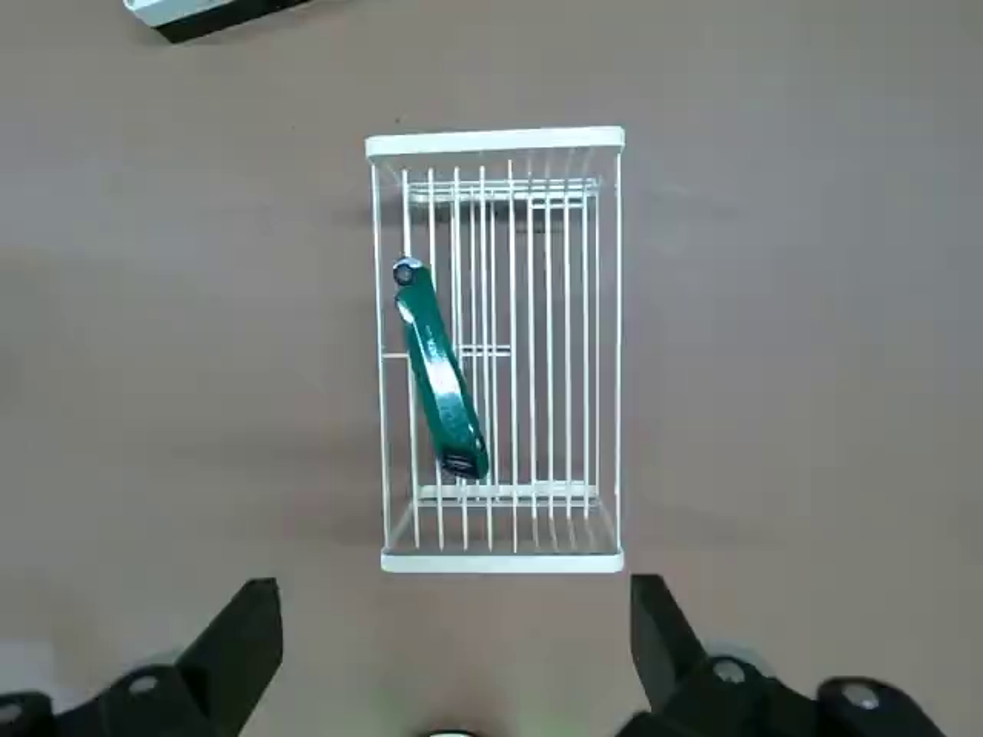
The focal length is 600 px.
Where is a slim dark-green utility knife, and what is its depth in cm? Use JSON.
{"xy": [449, 407], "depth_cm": 42.2}
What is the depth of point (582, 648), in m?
0.616
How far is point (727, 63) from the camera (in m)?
0.556
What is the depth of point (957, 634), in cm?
59.4
